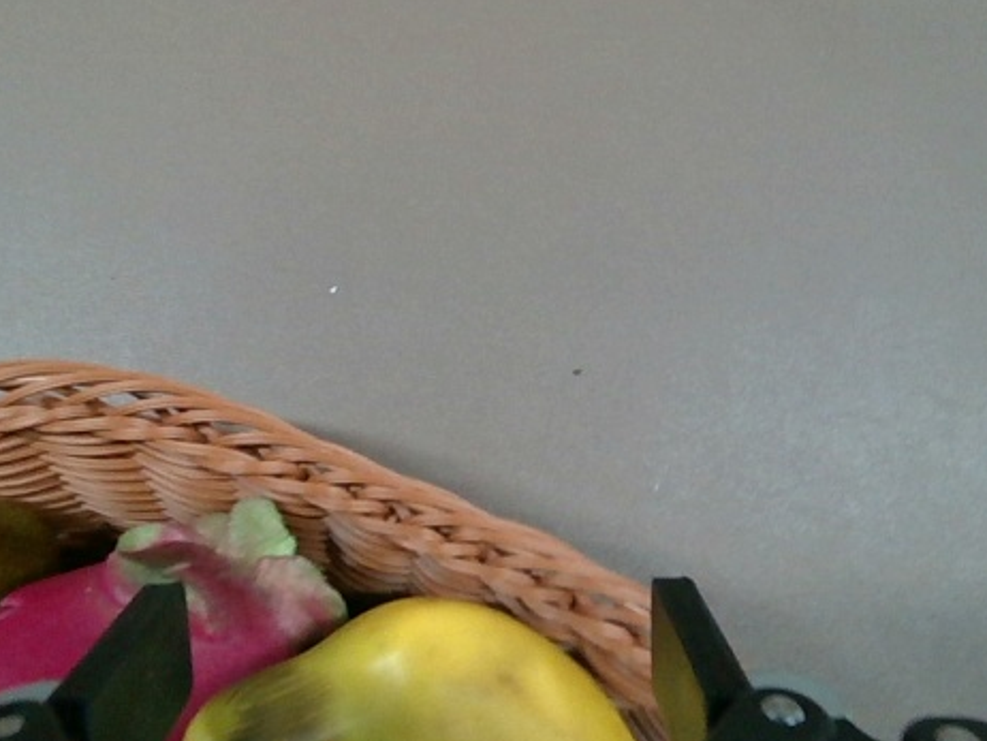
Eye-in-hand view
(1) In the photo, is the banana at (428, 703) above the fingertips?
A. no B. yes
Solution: A
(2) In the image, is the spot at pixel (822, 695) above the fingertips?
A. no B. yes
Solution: A
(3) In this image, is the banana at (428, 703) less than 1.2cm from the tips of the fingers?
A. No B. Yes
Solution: A
